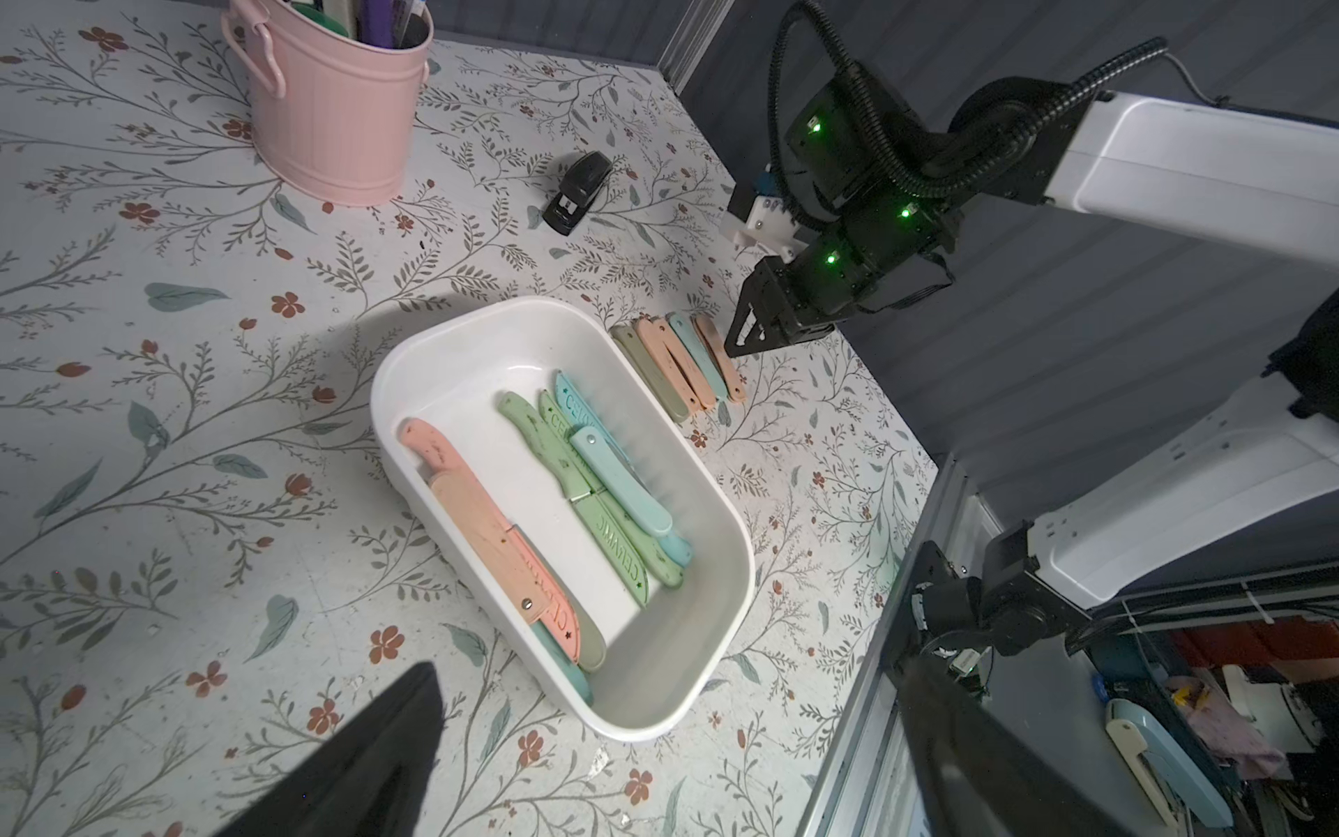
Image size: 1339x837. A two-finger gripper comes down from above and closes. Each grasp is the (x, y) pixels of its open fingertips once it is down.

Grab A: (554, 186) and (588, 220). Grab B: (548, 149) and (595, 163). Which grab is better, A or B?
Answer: A

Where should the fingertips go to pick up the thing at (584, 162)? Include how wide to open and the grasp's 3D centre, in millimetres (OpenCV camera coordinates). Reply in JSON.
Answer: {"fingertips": [[557, 176], [600, 213]], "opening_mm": 51, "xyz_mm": [-90, -209, 468]}

